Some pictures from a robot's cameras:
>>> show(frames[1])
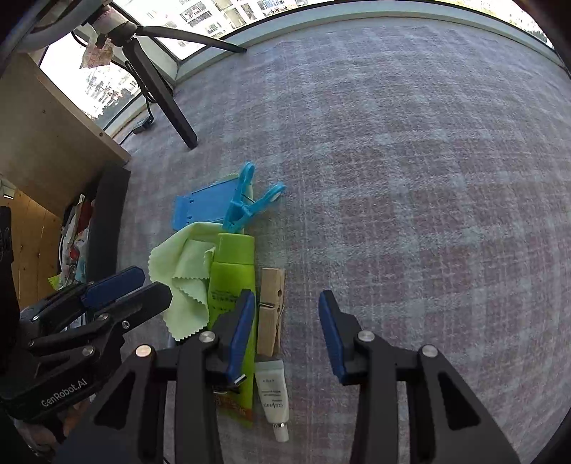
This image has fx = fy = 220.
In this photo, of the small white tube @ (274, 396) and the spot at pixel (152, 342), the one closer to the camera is the small white tube @ (274, 396).
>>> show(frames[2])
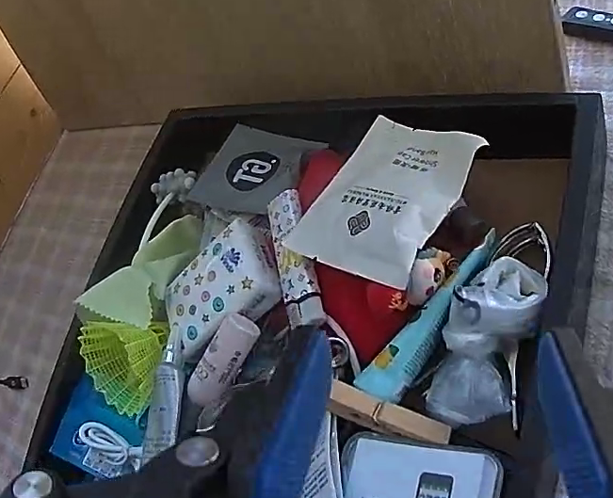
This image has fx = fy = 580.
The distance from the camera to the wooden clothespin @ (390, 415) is 0.247 m.
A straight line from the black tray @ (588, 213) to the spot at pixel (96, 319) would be 0.287 m long.
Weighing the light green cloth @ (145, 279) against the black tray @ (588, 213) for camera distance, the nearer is the black tray.
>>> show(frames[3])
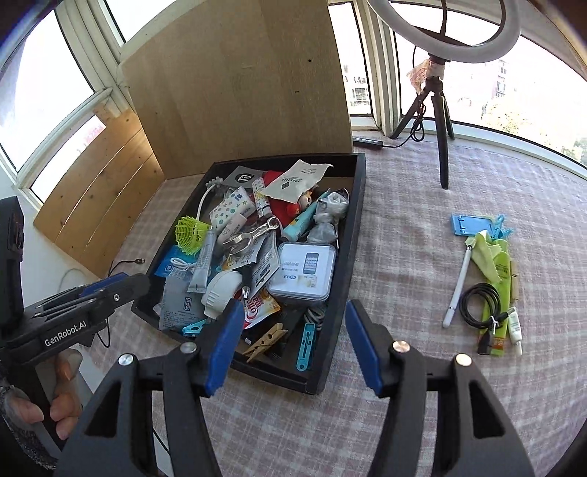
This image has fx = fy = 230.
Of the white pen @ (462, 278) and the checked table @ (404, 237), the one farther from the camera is the checked table.
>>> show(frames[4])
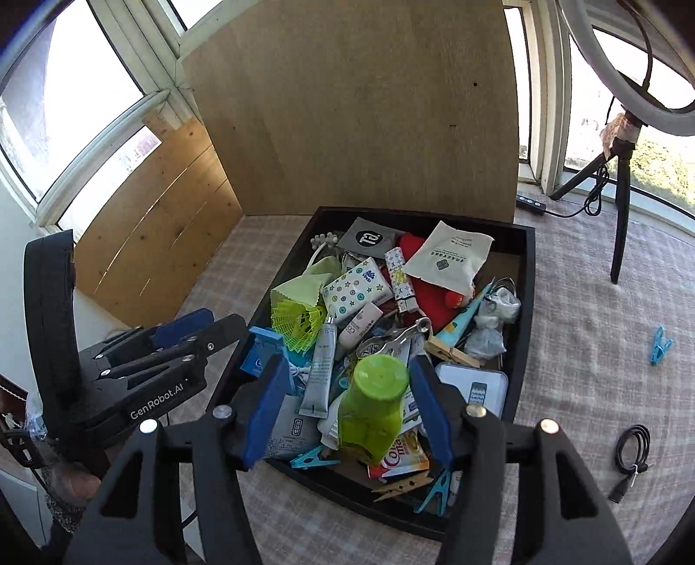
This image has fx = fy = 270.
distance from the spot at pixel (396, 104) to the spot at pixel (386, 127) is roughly 0.037 m
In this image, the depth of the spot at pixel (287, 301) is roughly 0.291 m.
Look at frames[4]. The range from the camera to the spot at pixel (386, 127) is 0.302 m.
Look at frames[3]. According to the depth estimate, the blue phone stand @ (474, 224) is 0.258 m from the camera.
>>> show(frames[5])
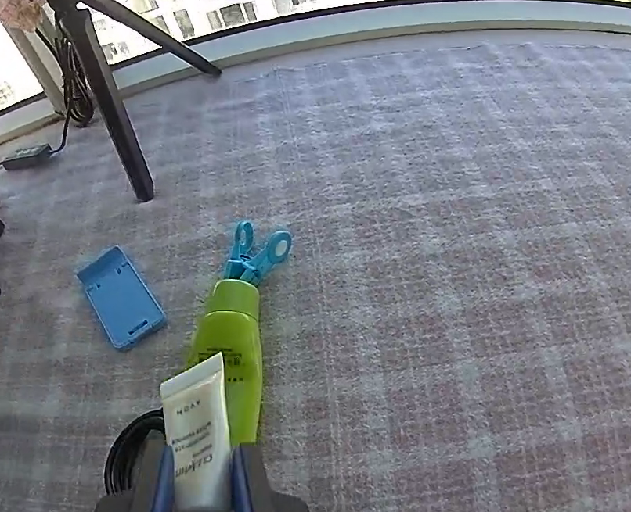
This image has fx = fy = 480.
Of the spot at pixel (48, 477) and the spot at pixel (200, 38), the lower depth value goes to the spot at pixel (48, 477).
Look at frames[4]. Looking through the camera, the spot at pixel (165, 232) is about 0.449 m away.
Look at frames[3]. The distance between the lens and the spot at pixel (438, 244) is 0.268 m.
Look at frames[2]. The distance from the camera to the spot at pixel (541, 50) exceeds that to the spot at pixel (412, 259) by 0.041 m.
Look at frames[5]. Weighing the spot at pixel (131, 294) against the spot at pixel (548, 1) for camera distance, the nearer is the spot at pixel (131, 294).
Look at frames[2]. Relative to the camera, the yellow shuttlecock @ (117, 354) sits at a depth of 0.335 m.
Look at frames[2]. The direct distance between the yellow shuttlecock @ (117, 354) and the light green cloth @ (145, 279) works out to 0.049 m.
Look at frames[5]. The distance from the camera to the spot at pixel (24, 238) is 0.346 m.
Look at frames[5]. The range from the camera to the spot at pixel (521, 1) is 0.451 m.
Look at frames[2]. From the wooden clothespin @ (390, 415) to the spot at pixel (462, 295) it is 0.062 m.
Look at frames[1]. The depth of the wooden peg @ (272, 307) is 0.134 m.
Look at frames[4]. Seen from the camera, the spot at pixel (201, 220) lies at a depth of 0.509 m.
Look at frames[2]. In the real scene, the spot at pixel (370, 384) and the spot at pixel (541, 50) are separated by 0.207 m, point to point.
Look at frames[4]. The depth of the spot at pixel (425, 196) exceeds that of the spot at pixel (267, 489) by 0.106 m.
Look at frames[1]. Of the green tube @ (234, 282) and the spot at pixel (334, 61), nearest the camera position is the green tube @ (234, 282).
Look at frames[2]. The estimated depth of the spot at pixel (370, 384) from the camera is 0.262 m.
